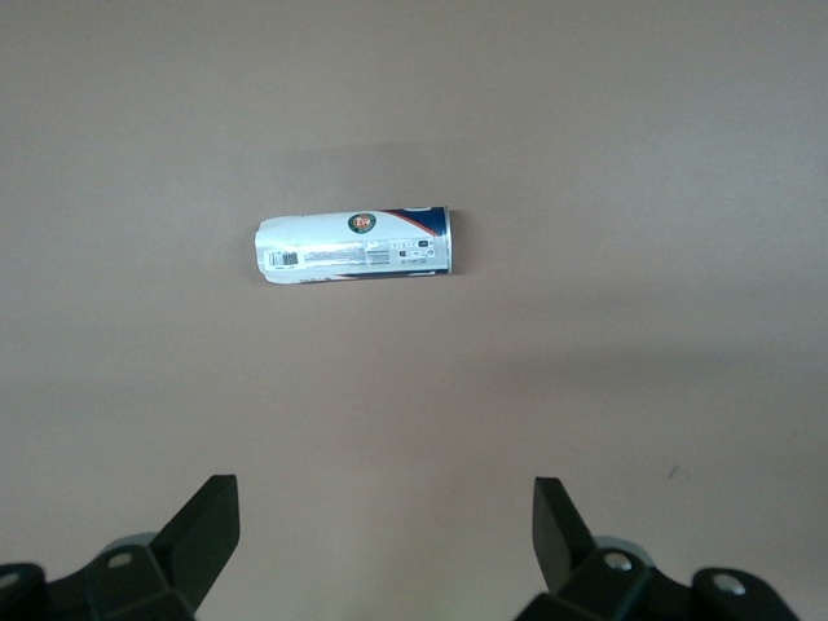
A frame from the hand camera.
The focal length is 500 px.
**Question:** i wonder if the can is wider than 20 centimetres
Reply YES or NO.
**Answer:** NO

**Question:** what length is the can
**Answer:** approx. 20.6 centimetres

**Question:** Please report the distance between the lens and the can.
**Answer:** approx. 52.4 centimetres

